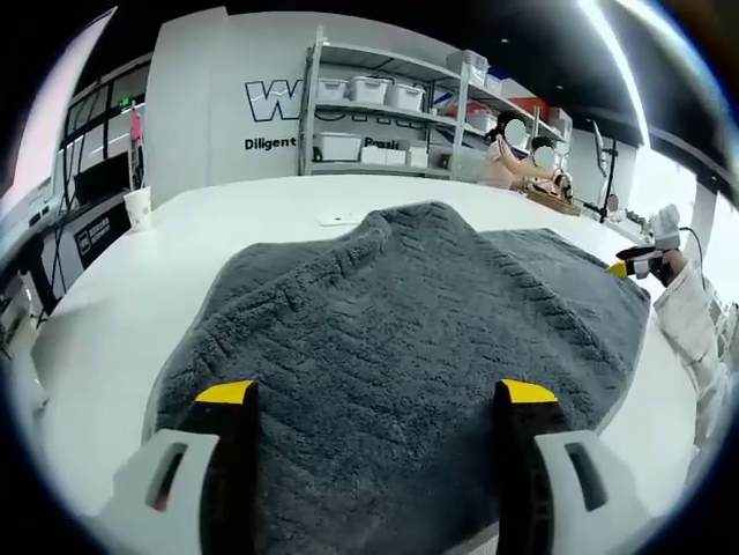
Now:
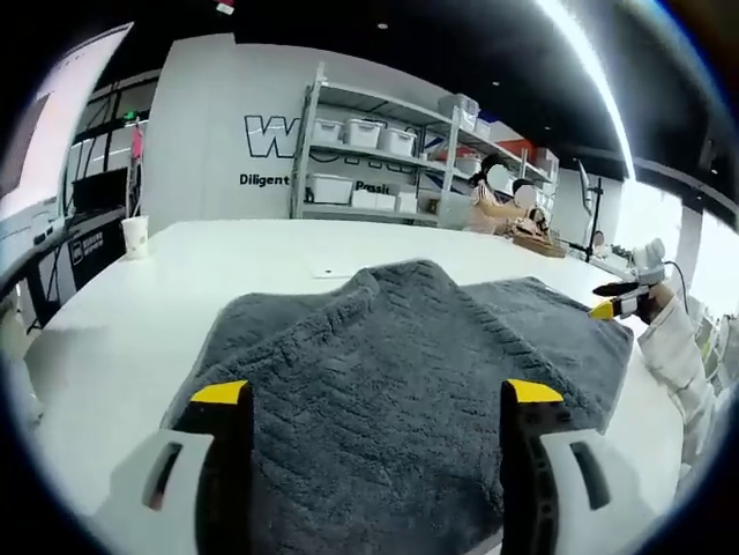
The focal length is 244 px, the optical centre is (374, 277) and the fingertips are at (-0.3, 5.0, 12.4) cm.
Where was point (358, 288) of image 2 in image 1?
[369, 229]
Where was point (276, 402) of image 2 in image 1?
[278, 351]
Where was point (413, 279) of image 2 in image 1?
[427, 221]
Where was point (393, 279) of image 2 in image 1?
[405, 221]
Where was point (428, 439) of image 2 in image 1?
[448, 389]
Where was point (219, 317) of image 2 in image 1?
[222, 269]
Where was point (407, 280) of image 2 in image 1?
[419, 222]
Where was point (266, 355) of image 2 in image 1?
[267, 299]
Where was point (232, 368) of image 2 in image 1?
[231, 315]
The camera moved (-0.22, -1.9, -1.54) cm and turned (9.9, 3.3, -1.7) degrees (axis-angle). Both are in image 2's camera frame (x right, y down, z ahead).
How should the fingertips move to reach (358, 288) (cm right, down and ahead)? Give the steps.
Match in image 1: (369, 229)
Lens distortion: small
With the camera's turn undone = (369, 229) rotated by (-9.9, -3.3, 1.7) degrees = (356, 271)
Shift in y = 271 - 288 = -17 px
Pixels from centre = 271 - 277 = -6 px
Depth = (focal length * move down - pixels from centre * move ahead) / shift = (244 * (-1.9) - (-6) * (-1.54)) / (-17) = (-463.6 - 9.24) / (-17) = -472.84 / (-17) = 27.8 cm
Right of the camera = (x - centre x) * depth / focal length = (358 - 374) * 27.8 / 244 = -1.8 cm
Down from the camera = (y - centre y) * depth / focal length = (288 - 277) * 27.8 / 244 = 1.3 cm
From the fingertips = (right, down, depth) - fingertips = (-1.8, 1.3, 27.8) - (-0.3, 5.0, 12.4) = (-1.5, -3.7, 15.4) cm
Would closing now pinch that exact spot? no
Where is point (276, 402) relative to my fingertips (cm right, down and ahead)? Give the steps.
Match in image 1: (278, 351)
Lens distortion: too large to triangulate
Estimated depth ≈ 14.3 cm
Right of the camera ≈ -6.7 cm
Down from the camera ≈ 8.6 cm
From the fingertips = (right, down, depth) - fingertips = (-6.7, 8.6, 14.3) - (-0.3, 5.0, 12.4) = (-6.4, 3.6, 1.9) cm
Would closing now pinch that exact spot? no
